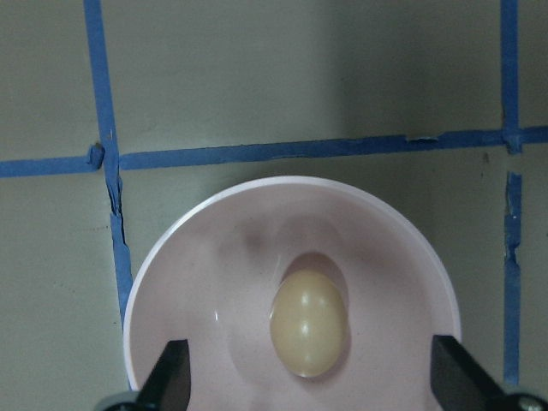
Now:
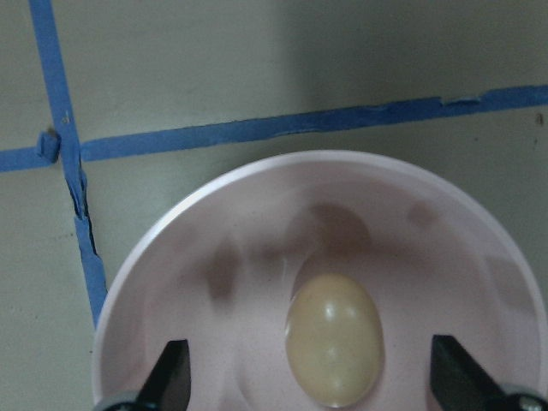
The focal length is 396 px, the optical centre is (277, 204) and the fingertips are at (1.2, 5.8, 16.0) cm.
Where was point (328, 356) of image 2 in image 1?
[302, 334]
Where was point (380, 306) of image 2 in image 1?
[348, 299]
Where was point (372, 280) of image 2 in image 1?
[343, 278]
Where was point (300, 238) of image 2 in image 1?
[287, 241]
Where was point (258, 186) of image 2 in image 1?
[254, 199]
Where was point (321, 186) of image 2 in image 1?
[304, 202]
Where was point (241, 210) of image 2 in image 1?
[240, 216]
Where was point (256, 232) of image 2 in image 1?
[252, 234]
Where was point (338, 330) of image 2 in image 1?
[311, 316]
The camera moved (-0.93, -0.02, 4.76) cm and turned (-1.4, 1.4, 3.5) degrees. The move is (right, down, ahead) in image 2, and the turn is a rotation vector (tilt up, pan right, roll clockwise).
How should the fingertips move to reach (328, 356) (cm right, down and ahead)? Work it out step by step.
Match in image 1: (302, 334)
Lens distortion: small
Without the rotation = (302, 334) rotated by (1.4, -1.4, -3.5) degrees = (300, 322)
Disparity in y = 322 - 356 = -34 px
Pixels from centre = 322 - 204 = 118 px
Depth = (focal length * move down - pixels from centre * move ahead) / disparity = (396 * (-0.02) - 118 * 4.76) / (-34) = (-7.92 - 561.68) / (-34) = -569.6 / (-34) = 16.8 cm
Right of the camera = (x - centre x) * depth / focal length = (328 - 277) * 16.8 / 396 = 2.2 cm
Down from the camera = (y - centre y) * depth / focal length = (356 - 204) * 16.8 / 396 = 6.4 cm
From the fingertips = (right, down, depth) - fingertips = (2.2, 6.4, 16.8) - (1.2, 5.8, 16.0) = (1.0, 0.6, 0.8) cm
Between the fingers? maybe
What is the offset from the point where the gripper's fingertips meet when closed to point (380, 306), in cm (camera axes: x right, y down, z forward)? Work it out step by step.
Match in image 1: (348, 299)
Lens distortion: small
Without the rotation = (348, 299) rotated by (1.4, -1.4, -3.5) degrees = (343, 284)
Disparity in x = 343 - 380 = -37 px
Pixels from centre = 343 - 277 = 66 px
Depth = (focal length * move right - pixels from centre * move ahead) / disparity = (396 * (-0.93) - 66 * 4.76) / (-37) = (-368.28 - 314.16) / (-37) = -682.44 / (-37) = 18.4 cm
Right of the camera = (x - centre x) * depth / focal length = (380 - 277) * 18.4 / 396 = 4.8 cm
Down from the camera = (y - centre y) * depth / focal length = (306 - 204) * 18.4 / 396 = 4.7 cm
From the fingertips = (right, down, depth) - fingertips = (4.8, 4.7, 18.4) - (1.2, 5.8, 16.0) = (3.6, -1.1, 2.4) cm
Between the fingers? no
